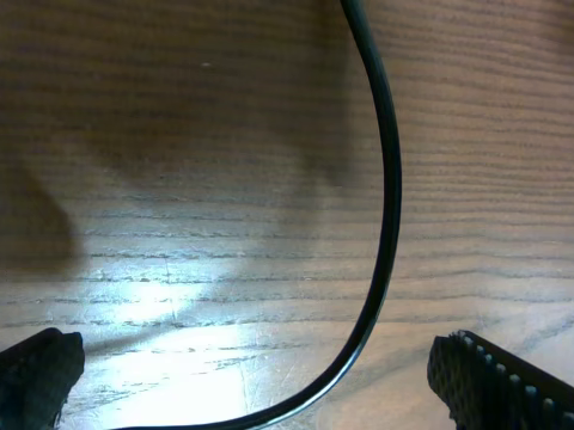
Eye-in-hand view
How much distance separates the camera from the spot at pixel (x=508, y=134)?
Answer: 156 millimetres
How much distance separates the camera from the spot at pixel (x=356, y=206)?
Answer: 139 millimetres
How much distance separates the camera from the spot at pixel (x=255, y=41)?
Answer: 111 millimetres
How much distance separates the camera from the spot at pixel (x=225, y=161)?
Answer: 117 millimetres
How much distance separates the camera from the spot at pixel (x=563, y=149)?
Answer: 170 millimetres
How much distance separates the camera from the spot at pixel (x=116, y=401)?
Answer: 126 millimetres
